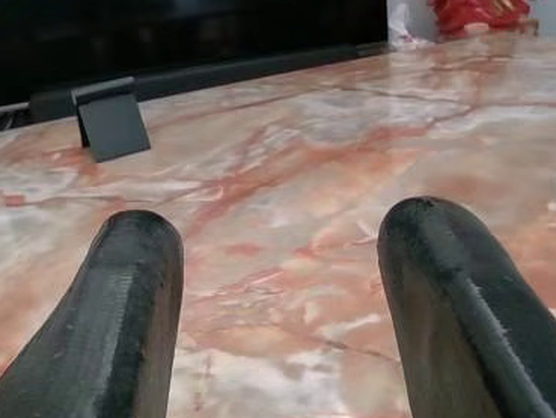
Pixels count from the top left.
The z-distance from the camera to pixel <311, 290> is 38.5cm.
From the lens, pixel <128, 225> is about 9.6cm away.
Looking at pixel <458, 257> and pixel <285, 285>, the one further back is pixel <285, 285>.
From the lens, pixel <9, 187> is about 62.8cm away.
